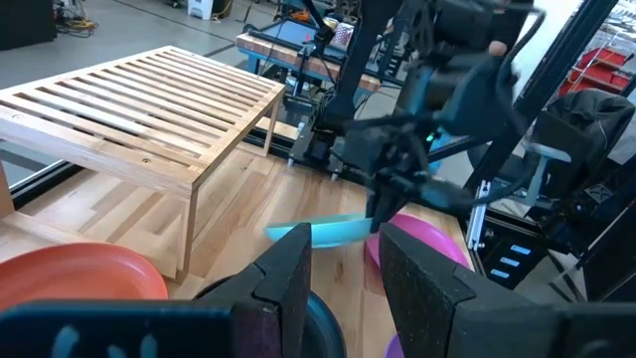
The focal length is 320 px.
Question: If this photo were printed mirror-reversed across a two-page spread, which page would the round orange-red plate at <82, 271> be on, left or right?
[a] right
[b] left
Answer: a

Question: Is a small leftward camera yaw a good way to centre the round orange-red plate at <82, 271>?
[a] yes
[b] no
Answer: a

